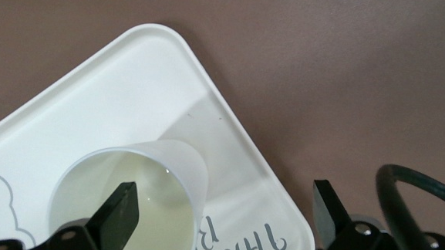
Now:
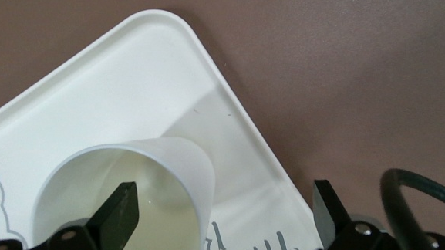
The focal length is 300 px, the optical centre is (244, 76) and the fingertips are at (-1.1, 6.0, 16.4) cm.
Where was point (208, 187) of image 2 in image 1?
[201, 185]
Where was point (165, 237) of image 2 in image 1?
[163, 231]
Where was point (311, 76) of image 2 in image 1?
[295, 82]
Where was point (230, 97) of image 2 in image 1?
[221, 103]
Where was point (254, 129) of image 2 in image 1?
[242, 131]
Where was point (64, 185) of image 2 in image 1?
[75, 185]
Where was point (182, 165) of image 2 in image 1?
[178, 165]
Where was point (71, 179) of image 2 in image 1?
[81, 179]
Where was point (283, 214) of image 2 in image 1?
[271, 208]
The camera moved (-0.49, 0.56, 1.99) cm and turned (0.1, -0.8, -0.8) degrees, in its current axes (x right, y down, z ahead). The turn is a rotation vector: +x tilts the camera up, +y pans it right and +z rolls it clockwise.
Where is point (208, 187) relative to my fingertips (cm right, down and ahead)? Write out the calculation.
Same point in image 1: (201, 185)
Lens distortion: small
Corrected for the turn = (201, 185) rotated by (-0.1, 0.8, 0.8) degrees = (204, 185)
Parallax in x = 204 - 208 = -4 px, too small to triangulate
Depth ≈ 17.8 cm
Right of the camera = (x - centre x) * depth / focal length = (208 - 244) * 17.8 / 300 = -2.1 cm
Down from the camera = (y - centre y) * depth / focal length = (187 - 76) * 17.8 / 300 = 6.6 cm
From the fingertips = (right, down, depth) - fingertips = (-2.1, 6.6, 17.8) - (-1.1, 6.0, 16.4) = (-1.0, 0.6, 1.4) cm
Between the fingers? maybe
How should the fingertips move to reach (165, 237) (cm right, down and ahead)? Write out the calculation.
Same point in image 1: (163, 231)
Lens distortion: small
Corrected for the turn = (163, 231) rotated by (-0.1, 0.8, 0.8) degrees = (165, 230)
Parallax in y = 230 - 237 = -7 px, too small to triangulate
Depth ≈ 19.0 cm
Right of the camera = (x - centre x) * depth / focal length = (165 - 244) * 19.0 / 300 = -5.0 cm
Down from the camera = (y - centre y) * depth / focal length = (237 - 76) * 19.0 / 300 = 10.2 cm
From the fingertips = (right, down, depth) - fingertips = (-5.0, 10.2, 19.0) - (-1.1, 6.0, 16.4) = (-3.9, 4.2, 2.6) cm
Between the fingers? no
